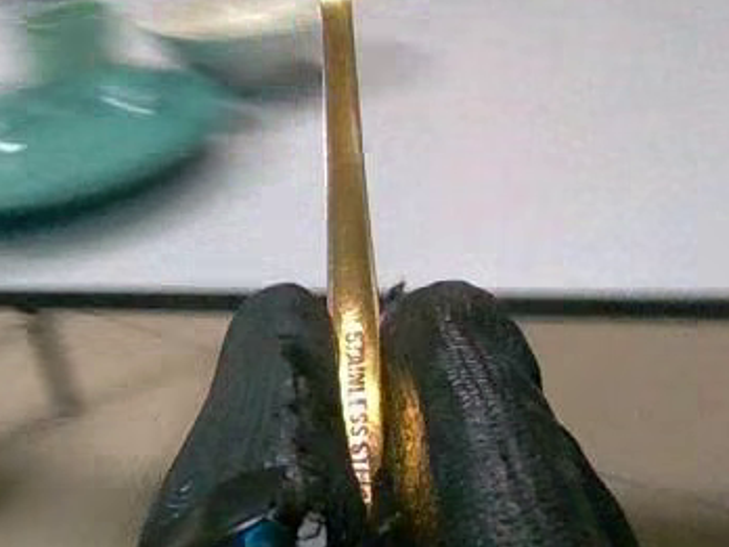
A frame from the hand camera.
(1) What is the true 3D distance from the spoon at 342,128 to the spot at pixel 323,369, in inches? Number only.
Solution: 1.9
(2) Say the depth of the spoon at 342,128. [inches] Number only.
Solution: 4.6
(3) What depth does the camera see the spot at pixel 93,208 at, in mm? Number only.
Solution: 454
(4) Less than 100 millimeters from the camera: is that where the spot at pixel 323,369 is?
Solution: yes
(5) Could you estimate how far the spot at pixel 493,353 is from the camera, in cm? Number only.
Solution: 7.8
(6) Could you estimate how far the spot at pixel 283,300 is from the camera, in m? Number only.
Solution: 0.088
